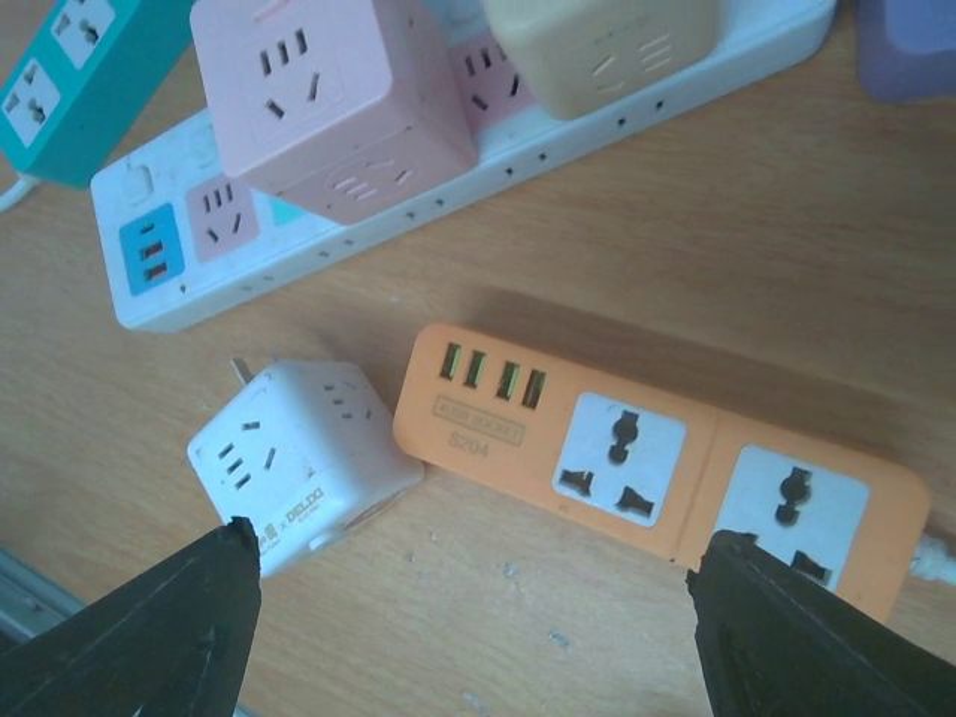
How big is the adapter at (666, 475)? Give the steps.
Real span ≈ 15.6 cm
Edge pixels: (401, 392), (913, 554)
Span in the image = √((913 - 401)² + (554 - 392)²) = 537 px
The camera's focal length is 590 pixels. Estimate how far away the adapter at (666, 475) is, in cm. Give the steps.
Depth = focal length · real span / span in the image = 590 · 15.6 / 537 = 17.1 cm
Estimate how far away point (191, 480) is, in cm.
28.3
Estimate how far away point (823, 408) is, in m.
0.19
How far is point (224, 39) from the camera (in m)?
0.17
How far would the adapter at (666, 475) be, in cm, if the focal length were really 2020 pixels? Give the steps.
Depth = focal length · real span / span in the image = 2020 · 15.6 / 537 = 58.7 cm
